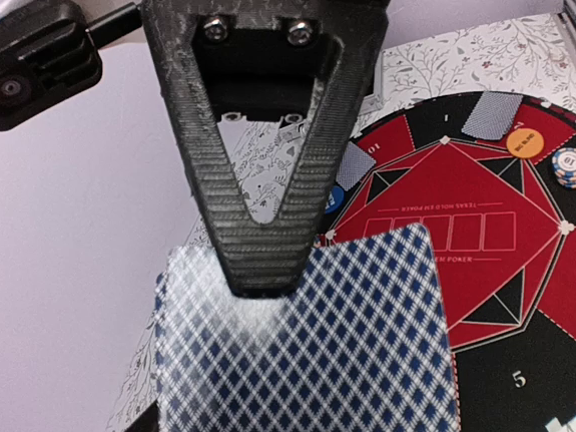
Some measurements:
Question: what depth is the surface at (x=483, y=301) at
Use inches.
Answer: 11.1 inches

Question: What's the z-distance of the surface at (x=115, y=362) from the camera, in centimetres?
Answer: 54.6 centimetres

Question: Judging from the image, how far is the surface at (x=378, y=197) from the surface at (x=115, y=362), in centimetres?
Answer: 54.4 centimetres

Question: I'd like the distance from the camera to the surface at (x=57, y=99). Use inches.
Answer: 4.1 inches

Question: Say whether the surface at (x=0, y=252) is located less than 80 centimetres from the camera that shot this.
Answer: yes

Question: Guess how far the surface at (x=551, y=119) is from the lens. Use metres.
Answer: 0.327 metres

